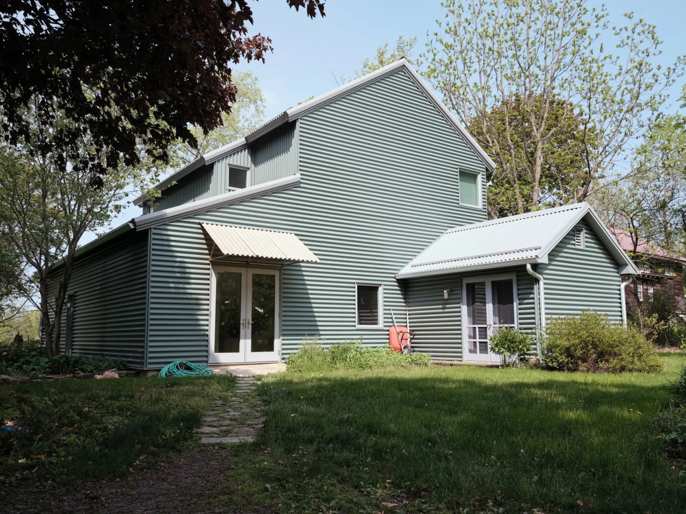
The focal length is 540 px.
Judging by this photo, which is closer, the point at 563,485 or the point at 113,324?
the point at 563,485

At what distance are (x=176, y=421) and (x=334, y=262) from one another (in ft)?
32.3

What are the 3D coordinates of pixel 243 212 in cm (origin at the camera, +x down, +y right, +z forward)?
(-115, -257, 1398)

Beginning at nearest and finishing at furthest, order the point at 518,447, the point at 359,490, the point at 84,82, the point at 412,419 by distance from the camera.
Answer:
the point at 359,490 → the point at 518,447 → the point at 412,419 → the point at 84,82

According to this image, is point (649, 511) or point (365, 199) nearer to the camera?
point (649, 511)

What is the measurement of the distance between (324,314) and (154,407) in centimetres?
855

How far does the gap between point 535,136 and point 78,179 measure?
852 inches

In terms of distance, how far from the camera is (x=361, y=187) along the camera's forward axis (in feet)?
55.0

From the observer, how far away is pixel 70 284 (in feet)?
63.2

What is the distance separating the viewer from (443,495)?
4.06 metres

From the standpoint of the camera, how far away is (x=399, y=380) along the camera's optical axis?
9.78 m

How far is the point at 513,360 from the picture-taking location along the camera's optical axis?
13750 mm

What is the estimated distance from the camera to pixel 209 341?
13.1m

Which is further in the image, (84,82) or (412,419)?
(84,82)

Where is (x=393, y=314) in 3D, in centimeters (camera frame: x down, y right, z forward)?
(179, 156, 1686)

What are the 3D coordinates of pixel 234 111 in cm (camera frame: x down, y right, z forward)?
(-936, -698, 3491)

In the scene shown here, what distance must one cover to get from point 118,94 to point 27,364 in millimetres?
7874

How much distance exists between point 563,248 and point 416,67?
650 inches

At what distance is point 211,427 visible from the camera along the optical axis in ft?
20.7

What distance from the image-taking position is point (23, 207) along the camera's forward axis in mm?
15609

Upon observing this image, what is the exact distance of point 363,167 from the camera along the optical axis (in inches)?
667

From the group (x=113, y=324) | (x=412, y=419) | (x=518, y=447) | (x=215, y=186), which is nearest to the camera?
(x=518, y=447)

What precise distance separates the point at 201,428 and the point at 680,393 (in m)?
5.89
